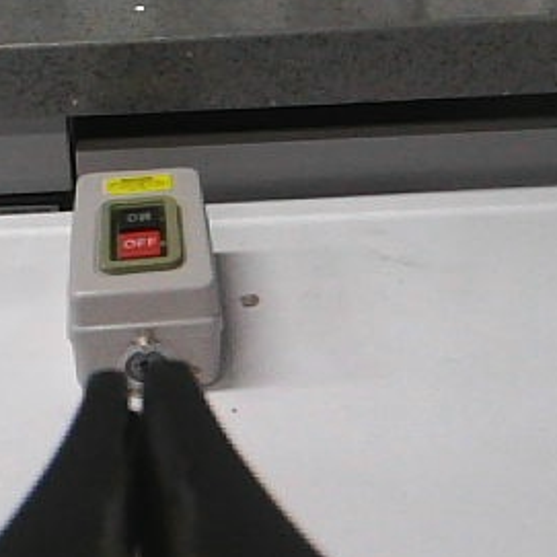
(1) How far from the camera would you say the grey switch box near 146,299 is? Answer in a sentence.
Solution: It's 376 mm away.
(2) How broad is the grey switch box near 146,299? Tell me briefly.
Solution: About 56 mm, judging by the image.
